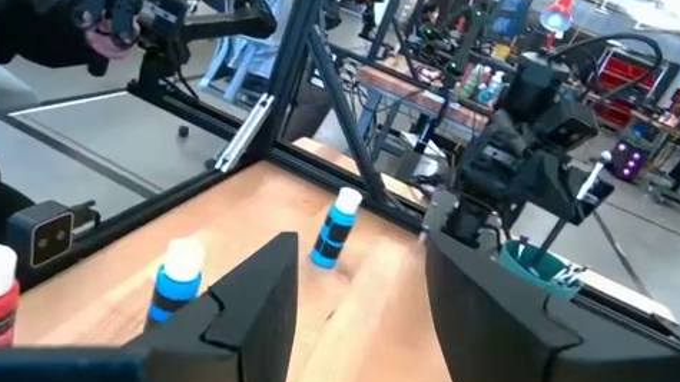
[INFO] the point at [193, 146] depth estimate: 2659mm
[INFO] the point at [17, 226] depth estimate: 371mm
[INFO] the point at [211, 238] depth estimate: 546mm
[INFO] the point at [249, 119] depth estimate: 735mm
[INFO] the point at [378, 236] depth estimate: 698mm
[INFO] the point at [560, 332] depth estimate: 64mm
